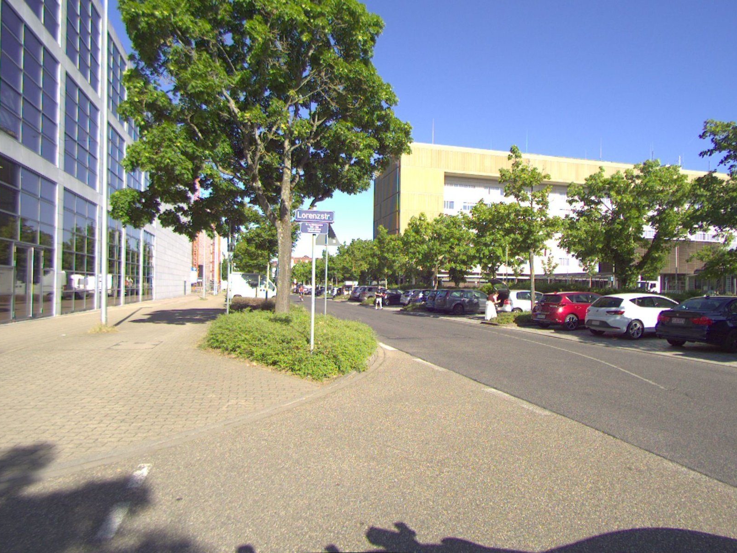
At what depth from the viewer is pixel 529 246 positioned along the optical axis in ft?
69.2

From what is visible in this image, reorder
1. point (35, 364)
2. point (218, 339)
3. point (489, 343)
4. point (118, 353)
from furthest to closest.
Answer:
point (489, 343)
point (218, 339)
point (118, 353)
point (35, 364)

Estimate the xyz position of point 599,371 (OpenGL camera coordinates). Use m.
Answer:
(4.27, -1.70, -8.49)

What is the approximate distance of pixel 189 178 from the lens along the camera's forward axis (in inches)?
476

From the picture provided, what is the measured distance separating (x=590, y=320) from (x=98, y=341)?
580 inches

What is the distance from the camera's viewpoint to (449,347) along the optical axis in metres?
11.2

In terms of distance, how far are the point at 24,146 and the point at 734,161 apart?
99.2 ft

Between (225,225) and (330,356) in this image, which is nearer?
(330,356)

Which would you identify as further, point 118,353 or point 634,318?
point 634,318

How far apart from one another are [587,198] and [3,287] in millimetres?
29300

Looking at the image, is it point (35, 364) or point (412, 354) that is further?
point (412, 354)

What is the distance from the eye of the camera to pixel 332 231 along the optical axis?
1399cm

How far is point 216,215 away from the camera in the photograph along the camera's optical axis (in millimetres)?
13117

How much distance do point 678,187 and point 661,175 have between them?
4.14 m

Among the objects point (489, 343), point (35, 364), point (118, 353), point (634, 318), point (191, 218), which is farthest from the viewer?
point (634, 318)

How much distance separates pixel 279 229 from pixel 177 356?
17.9 ft

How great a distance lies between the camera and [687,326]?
40.5 feet

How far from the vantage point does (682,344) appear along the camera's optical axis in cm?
1294

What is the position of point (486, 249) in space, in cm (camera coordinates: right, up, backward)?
(1051, 229, -4074)

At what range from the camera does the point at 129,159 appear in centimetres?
1056

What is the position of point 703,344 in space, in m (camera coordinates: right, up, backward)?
(9.43, -1.84, -12.95)

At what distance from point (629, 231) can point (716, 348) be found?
15.9 meters

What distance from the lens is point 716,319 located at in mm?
12155
